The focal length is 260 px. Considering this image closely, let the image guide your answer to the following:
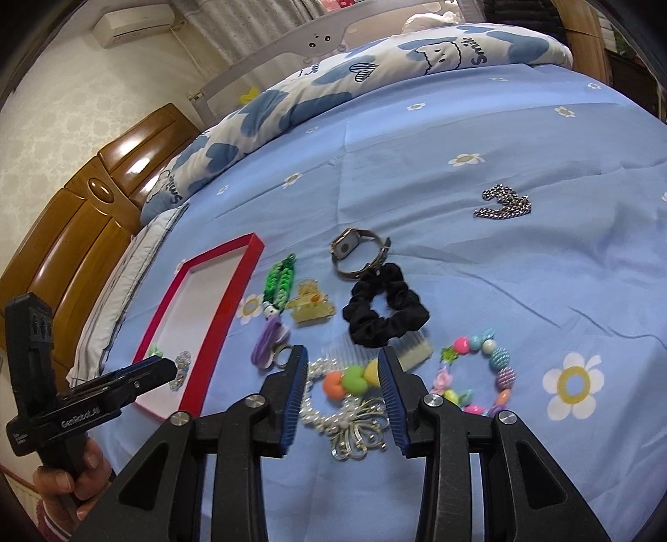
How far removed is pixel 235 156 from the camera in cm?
82.2

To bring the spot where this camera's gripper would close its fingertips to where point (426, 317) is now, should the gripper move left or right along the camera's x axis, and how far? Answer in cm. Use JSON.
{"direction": "right", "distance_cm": 5.8}

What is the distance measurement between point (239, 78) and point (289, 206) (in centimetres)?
150.6

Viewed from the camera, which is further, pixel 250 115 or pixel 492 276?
pixel 250 115

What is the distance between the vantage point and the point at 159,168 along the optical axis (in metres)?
1.10

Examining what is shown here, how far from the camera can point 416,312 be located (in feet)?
0.55

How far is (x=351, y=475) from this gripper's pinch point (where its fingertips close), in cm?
9.0

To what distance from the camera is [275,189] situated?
49.4cm

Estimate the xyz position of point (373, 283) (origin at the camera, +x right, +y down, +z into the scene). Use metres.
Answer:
(0.029, -0.002, 0.212)

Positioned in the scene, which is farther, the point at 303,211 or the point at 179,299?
the point at 179,299

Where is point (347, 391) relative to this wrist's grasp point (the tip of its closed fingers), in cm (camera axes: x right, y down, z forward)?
(0.5, 3.6, 3.8)

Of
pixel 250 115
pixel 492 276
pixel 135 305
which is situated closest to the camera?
pixel 492 276

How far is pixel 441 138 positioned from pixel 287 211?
284mm

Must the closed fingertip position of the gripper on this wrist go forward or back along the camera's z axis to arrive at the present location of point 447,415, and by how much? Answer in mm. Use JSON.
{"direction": "back", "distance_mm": 62}

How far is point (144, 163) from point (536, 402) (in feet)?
5.57

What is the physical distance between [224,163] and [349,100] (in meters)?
0.51

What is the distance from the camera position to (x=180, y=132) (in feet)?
4.08

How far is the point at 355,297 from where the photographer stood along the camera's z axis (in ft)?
0.68

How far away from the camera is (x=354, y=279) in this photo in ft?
0.83

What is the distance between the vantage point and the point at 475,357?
0.15 metres

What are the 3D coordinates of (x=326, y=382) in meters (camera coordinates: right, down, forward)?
(-0.009, 0.069, 0.175)

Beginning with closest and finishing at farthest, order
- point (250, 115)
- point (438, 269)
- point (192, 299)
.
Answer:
point (438, 269)
point (192, 299)
point (250, 115)

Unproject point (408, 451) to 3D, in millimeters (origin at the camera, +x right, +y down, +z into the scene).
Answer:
(21, 50, 65)

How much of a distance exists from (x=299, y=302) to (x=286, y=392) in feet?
0.50

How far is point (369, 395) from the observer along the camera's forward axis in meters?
0.17

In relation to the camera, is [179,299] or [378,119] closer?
[179,299]

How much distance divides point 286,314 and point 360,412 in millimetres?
137
